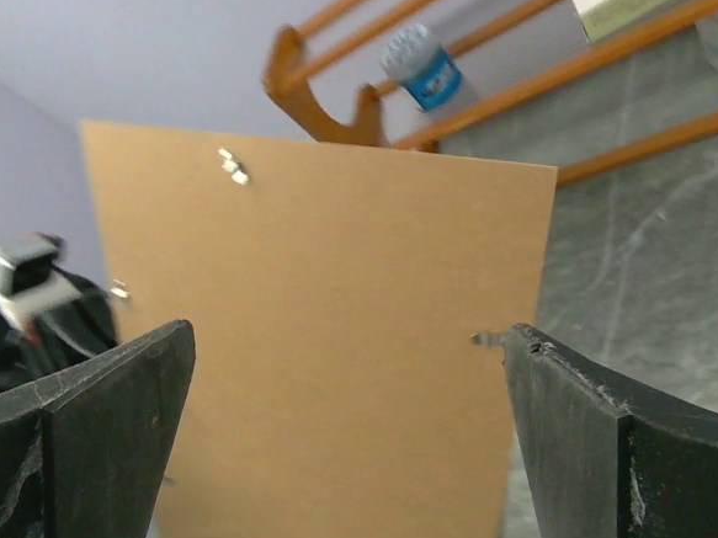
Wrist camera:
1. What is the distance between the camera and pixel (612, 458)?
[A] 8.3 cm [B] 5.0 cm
[A] 8.3 cm
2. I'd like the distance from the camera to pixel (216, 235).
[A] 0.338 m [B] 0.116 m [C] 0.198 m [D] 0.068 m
[A] 0.338 m
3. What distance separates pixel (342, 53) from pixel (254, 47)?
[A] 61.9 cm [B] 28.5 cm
[B] 28.5 cm
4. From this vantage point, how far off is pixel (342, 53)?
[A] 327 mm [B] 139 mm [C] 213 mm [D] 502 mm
[D] 502 mm
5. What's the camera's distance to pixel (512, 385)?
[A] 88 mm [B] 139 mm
[B] 139 mm
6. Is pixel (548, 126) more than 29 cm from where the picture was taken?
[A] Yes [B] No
[A] Yes
